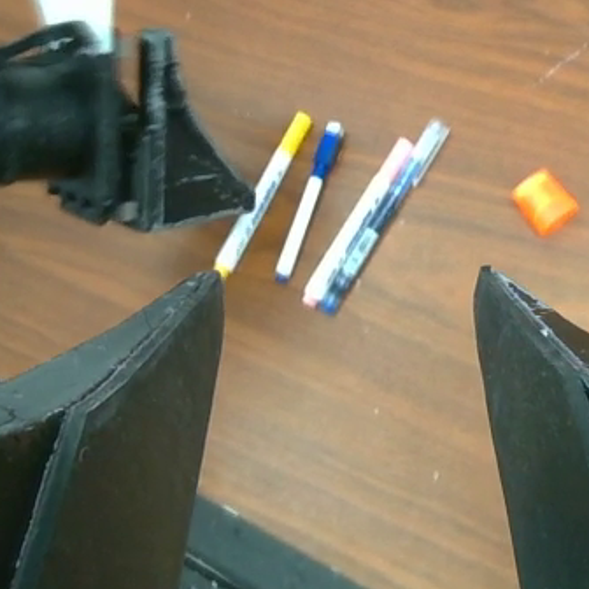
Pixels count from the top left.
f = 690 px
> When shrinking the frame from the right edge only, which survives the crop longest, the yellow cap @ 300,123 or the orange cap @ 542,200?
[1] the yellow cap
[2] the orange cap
1
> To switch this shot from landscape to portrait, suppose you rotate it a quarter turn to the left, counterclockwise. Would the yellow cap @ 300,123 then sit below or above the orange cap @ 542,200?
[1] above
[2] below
2
